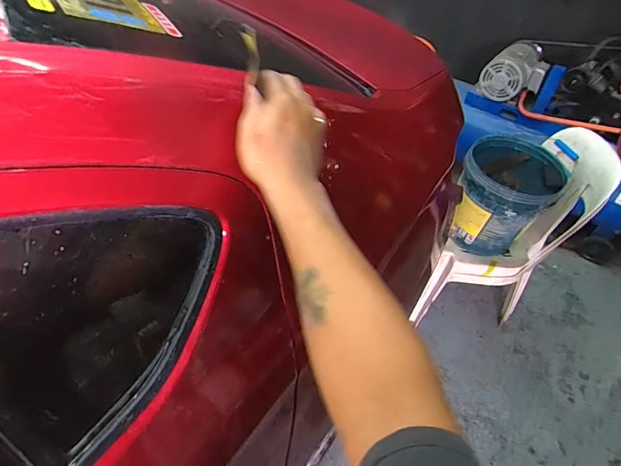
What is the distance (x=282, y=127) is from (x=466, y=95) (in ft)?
6.83

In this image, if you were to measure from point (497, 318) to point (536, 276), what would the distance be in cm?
56.7

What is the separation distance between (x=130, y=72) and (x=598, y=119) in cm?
226.5

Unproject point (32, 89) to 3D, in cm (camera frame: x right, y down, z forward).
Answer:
(-20.4, -10.5, 28.7)

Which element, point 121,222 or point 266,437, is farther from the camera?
point 266,437

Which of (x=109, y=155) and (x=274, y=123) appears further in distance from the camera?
(x=274, y=123)

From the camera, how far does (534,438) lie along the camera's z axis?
141.9cm

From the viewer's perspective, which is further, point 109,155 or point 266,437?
point 266,437

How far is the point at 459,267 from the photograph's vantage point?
1439 millimetres

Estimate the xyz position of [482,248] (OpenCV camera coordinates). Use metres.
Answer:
(0.625, 0.055, 1.423)

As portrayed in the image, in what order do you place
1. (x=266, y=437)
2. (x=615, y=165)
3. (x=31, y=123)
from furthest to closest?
(x=615, y=165) → (x=266, y=437) → (x=31, y=123)

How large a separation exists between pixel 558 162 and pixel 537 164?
0.07m

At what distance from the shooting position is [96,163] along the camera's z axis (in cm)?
32.7

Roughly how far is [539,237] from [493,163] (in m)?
0.35

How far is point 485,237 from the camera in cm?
138.4

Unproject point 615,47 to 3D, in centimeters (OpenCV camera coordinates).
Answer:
(150.0, -91.2, 192.3)

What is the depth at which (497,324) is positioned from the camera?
5.704 feet

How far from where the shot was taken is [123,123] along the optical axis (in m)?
0.33

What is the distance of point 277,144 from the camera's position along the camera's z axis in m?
0.39

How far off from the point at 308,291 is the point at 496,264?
4.161ft

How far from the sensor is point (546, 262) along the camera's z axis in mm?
2202

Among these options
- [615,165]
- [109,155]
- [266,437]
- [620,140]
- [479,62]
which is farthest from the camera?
[479,62]

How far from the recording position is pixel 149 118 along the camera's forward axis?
0.35 m
